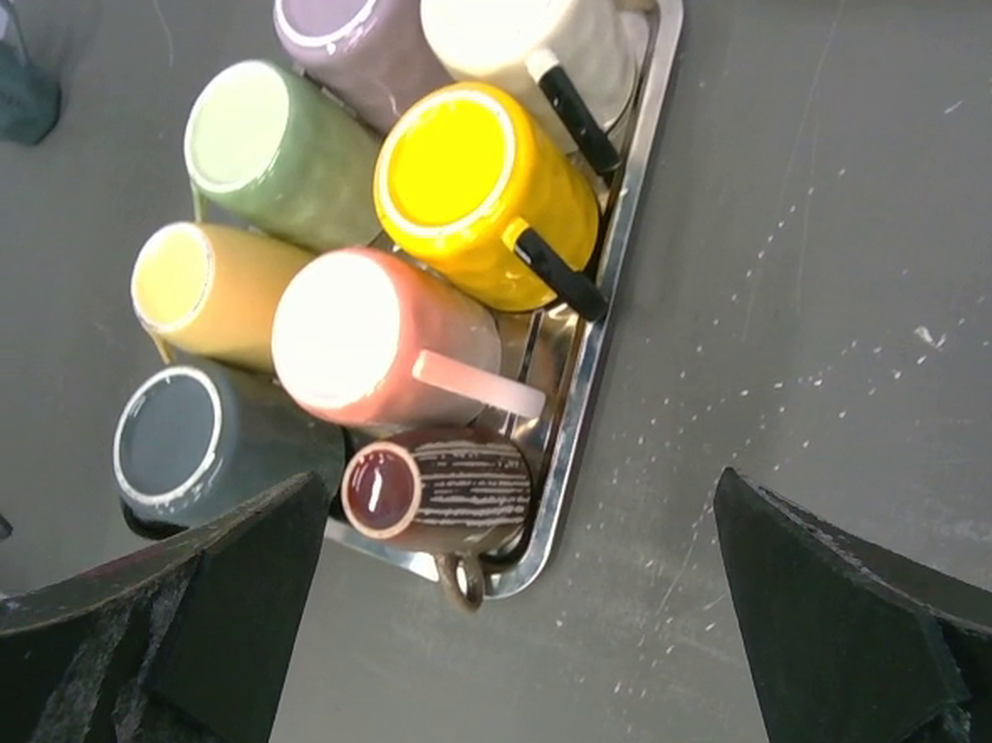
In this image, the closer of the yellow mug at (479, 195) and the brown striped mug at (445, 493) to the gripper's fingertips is the brown striped mug.
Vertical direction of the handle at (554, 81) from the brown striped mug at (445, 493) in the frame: up
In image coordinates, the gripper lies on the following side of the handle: left.
